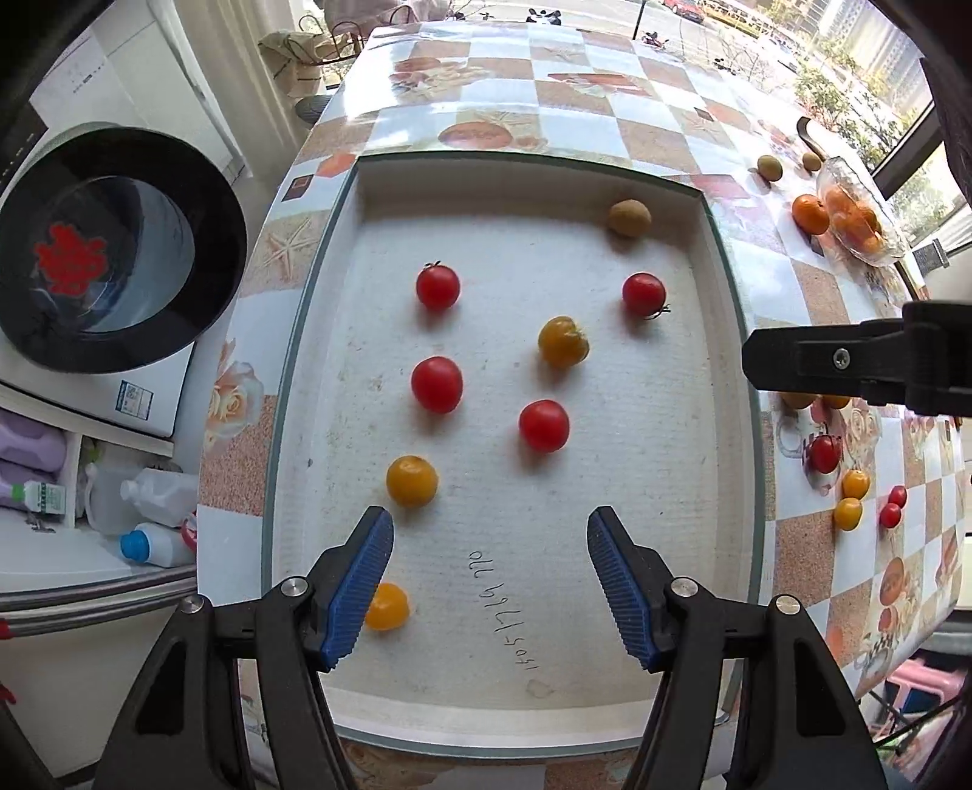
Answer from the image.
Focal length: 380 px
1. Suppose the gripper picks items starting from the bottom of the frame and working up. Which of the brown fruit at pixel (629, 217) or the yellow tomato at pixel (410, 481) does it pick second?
the brown fruit
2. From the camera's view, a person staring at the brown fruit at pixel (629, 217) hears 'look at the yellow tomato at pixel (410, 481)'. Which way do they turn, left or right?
left
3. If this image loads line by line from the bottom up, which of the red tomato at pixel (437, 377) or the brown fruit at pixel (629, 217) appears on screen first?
the red tomato
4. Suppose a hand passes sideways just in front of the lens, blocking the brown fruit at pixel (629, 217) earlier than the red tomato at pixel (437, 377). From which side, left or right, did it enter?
right
